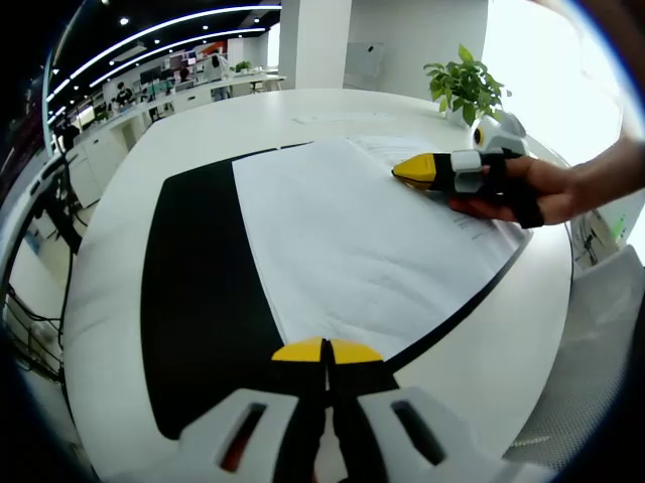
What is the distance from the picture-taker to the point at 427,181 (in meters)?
0.20

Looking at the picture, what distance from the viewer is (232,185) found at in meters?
0.23

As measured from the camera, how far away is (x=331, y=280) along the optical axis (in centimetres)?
15.2

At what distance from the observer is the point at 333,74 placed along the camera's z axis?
2.23 metres

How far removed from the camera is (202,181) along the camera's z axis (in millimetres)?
237

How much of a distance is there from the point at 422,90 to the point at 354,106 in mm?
2344

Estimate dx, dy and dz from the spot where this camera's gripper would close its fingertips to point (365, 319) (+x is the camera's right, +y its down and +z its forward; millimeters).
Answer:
(23, -7, 16)

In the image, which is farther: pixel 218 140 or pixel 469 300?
pixel 218 140

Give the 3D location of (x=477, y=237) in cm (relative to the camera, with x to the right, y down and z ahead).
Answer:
(16.3, -0.4, 18.6)

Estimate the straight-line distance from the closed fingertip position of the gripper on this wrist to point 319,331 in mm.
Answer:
12

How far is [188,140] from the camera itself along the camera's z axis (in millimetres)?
353

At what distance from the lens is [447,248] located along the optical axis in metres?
0.17

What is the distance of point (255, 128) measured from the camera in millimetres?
380

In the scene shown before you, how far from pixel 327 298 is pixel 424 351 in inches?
3.10

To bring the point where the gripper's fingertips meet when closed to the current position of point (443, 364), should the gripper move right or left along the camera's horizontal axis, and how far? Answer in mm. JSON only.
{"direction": "right", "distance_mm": 78}

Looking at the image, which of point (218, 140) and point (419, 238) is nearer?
point (419, 238)

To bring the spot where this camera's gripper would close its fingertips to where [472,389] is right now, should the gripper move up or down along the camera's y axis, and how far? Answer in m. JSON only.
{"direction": "down", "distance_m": 0.046}

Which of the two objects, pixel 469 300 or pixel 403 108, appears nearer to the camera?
pixel 469 300

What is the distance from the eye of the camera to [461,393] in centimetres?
9.4

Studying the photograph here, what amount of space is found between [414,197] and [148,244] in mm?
293

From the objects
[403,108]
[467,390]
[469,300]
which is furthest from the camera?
[403,108]

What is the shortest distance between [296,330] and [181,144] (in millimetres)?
443

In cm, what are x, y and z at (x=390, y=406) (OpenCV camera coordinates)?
(2.1, 5.3, 5.1)

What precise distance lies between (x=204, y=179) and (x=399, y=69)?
3.12 metres

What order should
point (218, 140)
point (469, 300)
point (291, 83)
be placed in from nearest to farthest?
point (469, 300), point (218, 140), point (291, 83)

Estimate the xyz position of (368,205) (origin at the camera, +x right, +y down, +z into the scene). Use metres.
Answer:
(0.044, -0.036, 0.208)

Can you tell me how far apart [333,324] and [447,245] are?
131 millimetres
